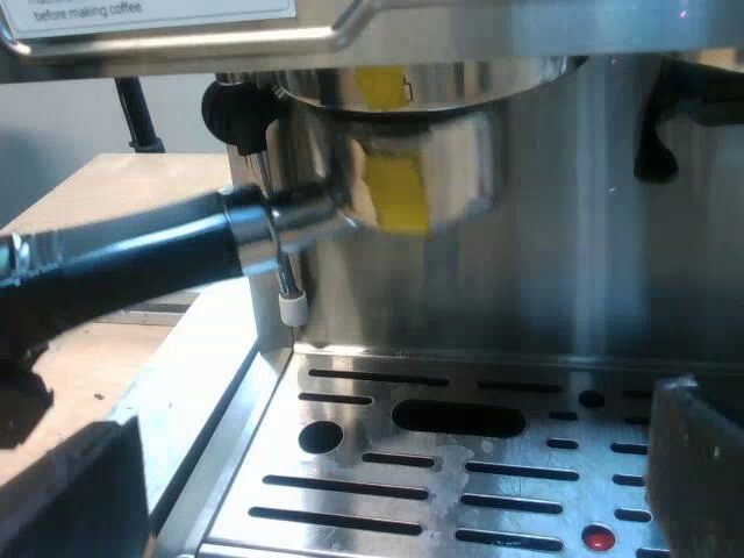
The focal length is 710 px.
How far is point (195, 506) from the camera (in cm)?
27.8
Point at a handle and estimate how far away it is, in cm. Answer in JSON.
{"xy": [140, 260], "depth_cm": 19.4}
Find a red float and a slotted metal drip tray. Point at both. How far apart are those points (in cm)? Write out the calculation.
Red float: pixel (599, 537), depth ≈ 24.5 cm
Slotted metal drip tray: pixel (384, 464), depth ≈ 28.1 cm
Offset in the image plane ≈ 7.5 cm
Depth offset = 28.1 - 24.5 = 3.6 cm
Total distance = √(offset in the image plane² + depth offset²) = √(7.5² + 3.6²) = 8.3 cm
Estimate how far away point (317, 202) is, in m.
0.215
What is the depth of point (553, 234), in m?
0.291
